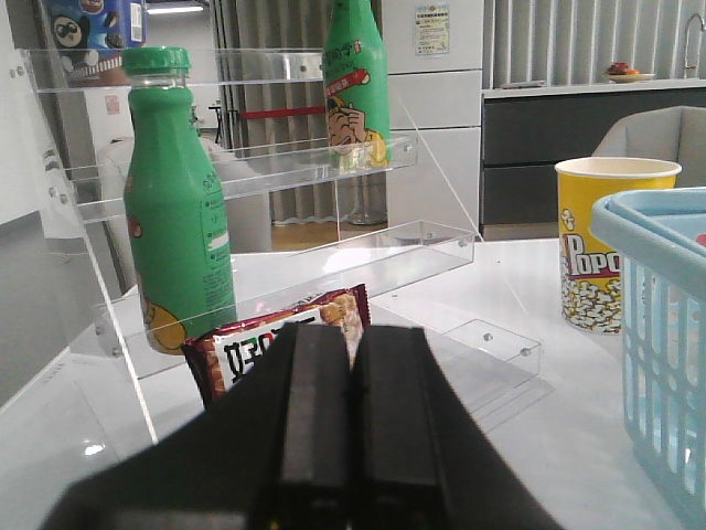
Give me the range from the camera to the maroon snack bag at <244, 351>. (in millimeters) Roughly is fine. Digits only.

352

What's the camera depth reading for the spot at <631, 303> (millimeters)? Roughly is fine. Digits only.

372

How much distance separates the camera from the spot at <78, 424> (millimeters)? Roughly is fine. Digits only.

484

